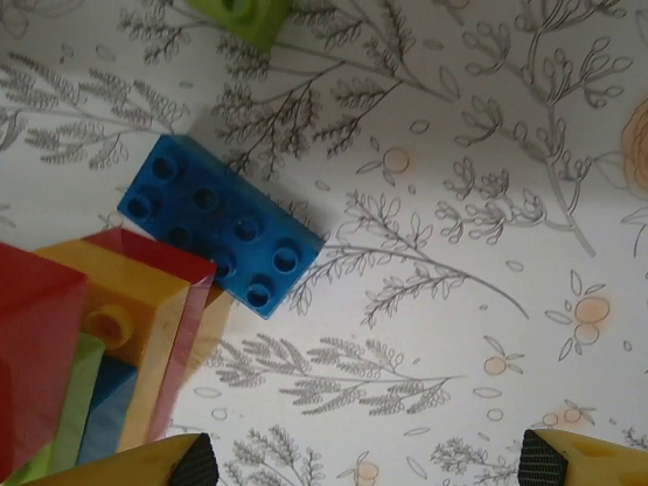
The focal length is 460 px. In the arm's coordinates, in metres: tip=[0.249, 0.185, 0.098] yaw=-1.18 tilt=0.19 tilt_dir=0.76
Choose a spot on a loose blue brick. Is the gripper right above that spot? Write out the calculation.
Loose blue brick: at (221, 223)
Where the gripper would land: (380, 312)
Gap right in the picture ≈ -0.052 m
Gap up in the picture ≈ 0.039 m
Picture right, in the arm's axes = (cos(yaw), sin(yaw)) = (cos(-1.18), sin(-1.18)) = (0.381, -0.925)
Picture up, in the arm's axes = (-sin(yaw), cos(yaw)) = (0.925, 0.381)
Move = gap right × picture right + gap up × picture up = -0.052 × (0.381, -0.925) + 0.039 × (0.925, 0.381) = (0.016, 0.063) m
Goal = tip + move = (0.249, 0.185) + (0.016, 0.063) = (0.265, 0.248) m
Length of the move = √(0.016² + 0.063²) = 0.065 m
Lined up (within 0.02 m)? 0.065 ≥ 0.02, so no
